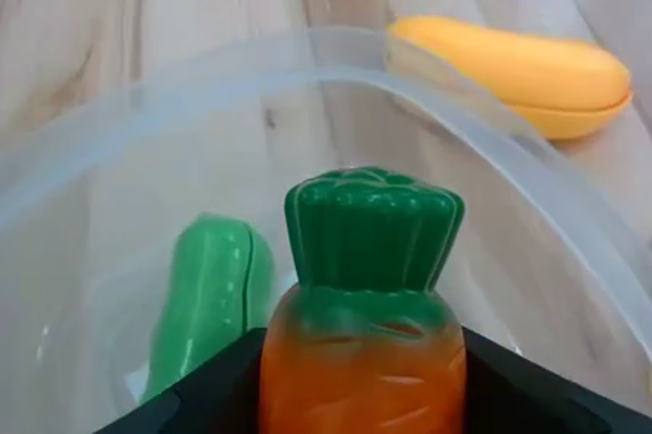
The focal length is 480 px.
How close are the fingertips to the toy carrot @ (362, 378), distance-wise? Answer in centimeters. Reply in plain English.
Looks like 3.0 centimeters.
